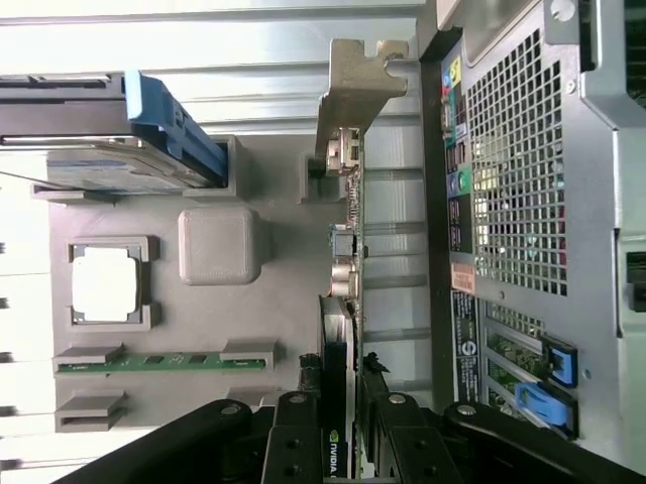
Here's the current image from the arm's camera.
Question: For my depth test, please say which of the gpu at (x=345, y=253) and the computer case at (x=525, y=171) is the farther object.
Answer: computer case

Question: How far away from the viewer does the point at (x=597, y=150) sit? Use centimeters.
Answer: 13.5

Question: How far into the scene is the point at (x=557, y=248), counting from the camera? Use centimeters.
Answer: 15.9

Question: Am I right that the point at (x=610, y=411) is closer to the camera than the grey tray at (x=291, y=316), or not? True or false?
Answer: True

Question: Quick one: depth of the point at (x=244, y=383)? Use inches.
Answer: 11.3

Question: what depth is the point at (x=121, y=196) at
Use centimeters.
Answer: 28.0

